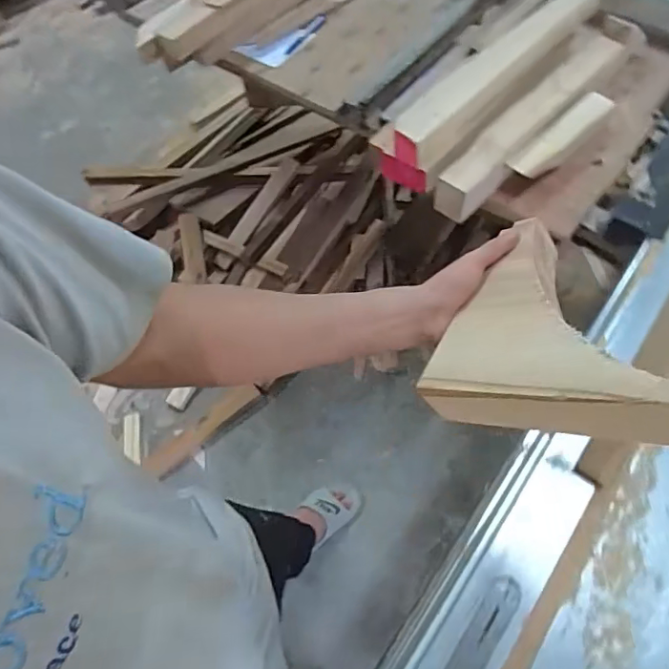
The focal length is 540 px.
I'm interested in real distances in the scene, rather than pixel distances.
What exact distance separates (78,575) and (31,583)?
0.026 meters

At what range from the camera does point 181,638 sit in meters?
0.345

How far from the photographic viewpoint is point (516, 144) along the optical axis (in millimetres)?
800

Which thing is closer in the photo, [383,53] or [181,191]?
[383,53]

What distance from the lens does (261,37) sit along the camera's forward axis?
1.081 meters

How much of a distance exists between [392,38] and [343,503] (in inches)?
43.44

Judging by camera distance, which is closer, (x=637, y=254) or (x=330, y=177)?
(x=637, y=254)

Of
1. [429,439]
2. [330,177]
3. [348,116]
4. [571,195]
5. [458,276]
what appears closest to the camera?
[458,276]

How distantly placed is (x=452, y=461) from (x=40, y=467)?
129.5 centimetres

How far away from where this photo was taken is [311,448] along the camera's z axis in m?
1.487

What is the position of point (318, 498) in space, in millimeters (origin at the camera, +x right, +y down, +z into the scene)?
(-37, 414, 1381)

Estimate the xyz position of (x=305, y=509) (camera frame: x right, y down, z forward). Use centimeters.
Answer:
(-6.6, 42.5, 133.5)

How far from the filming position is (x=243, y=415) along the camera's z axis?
1538mm

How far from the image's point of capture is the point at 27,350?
253 millimetres

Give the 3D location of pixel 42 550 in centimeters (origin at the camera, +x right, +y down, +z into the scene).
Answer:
(-11.8, 8.8, 23.3)

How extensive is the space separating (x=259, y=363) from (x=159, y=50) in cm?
81.5

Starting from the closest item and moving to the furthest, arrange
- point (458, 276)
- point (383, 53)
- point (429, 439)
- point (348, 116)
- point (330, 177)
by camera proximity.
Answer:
point (458, 276)
point (348, 116)
point (383, 53)
point (429, 439)
point (330, 177)

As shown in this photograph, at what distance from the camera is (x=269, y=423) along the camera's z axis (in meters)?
1.528

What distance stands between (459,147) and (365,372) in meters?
0.886

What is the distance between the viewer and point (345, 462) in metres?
1.467

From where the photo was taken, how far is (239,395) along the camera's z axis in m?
1.575

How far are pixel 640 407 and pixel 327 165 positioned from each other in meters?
1.623
